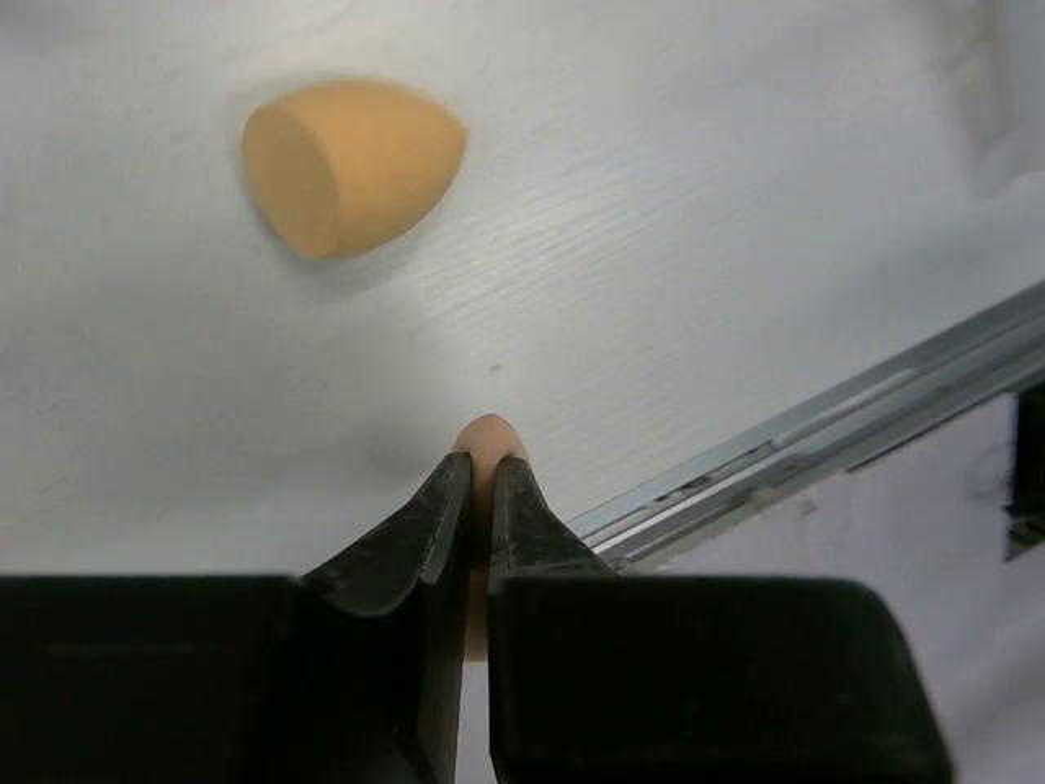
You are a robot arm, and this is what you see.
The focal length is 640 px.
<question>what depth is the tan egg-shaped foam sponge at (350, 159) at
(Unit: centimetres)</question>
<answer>14.4 centimetres</answer>
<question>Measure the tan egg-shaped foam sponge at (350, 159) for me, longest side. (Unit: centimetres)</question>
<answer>5.6 centimetres</answer>
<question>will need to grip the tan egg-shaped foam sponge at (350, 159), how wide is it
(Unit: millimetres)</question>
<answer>38 millimetres</answer>
